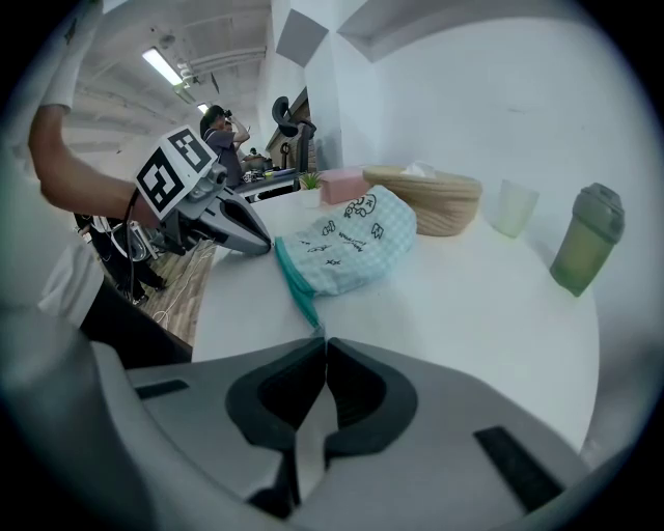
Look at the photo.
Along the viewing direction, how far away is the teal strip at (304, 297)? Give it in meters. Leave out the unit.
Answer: 0.15
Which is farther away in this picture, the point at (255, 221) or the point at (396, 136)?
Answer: point at (396, 136)
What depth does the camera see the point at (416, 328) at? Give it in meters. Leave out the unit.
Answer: 0.12
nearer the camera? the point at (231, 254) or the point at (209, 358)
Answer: point at (209, 358)
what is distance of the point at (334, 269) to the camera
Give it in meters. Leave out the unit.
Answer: 0.16
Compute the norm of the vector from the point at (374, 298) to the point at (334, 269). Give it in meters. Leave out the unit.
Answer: 0.05
